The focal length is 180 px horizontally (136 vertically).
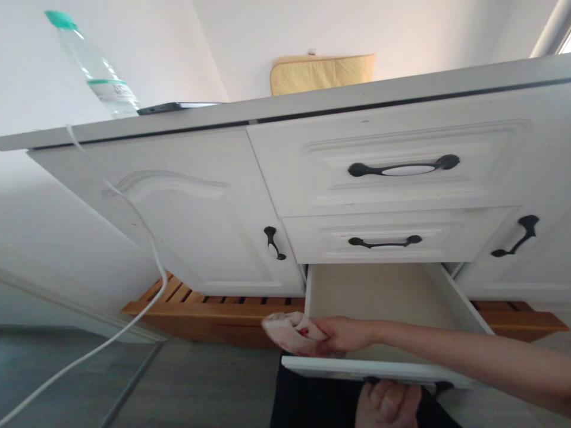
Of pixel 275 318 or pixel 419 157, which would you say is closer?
pixel 419 157

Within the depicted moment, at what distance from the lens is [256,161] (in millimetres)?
278

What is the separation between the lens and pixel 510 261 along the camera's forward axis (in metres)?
0.37

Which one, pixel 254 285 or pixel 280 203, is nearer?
pixel 280 203

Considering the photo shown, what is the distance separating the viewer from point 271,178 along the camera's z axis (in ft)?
0.97

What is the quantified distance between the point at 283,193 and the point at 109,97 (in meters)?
0.44

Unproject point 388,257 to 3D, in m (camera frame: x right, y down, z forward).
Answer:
(0.247, 0.136, 0.416)

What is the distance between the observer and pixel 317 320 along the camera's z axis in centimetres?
34.7

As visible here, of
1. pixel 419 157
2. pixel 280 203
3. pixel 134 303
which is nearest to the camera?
pixel 419 157

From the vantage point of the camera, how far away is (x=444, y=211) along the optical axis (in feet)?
0.94

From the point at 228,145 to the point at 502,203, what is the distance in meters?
0.44

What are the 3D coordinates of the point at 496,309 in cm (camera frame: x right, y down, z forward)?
(66.0, 39.7, 51.4)

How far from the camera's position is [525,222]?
0.28 m

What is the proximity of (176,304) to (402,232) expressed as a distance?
864mm

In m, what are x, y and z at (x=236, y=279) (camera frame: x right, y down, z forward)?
(-0.145, 0.269, 0.601)

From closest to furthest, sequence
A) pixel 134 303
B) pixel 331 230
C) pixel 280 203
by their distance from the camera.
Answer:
pixel 280 203 → pixel 331 230 → pixel 134 303

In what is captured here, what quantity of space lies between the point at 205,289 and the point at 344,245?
1.915ft

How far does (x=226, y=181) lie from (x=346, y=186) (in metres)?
0.20

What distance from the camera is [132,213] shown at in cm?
43.3

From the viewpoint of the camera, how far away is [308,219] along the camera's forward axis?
352 millimetres

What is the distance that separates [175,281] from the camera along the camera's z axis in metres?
0.92

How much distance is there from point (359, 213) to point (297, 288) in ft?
1.43

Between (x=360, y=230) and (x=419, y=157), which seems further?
(x=360, y=230)
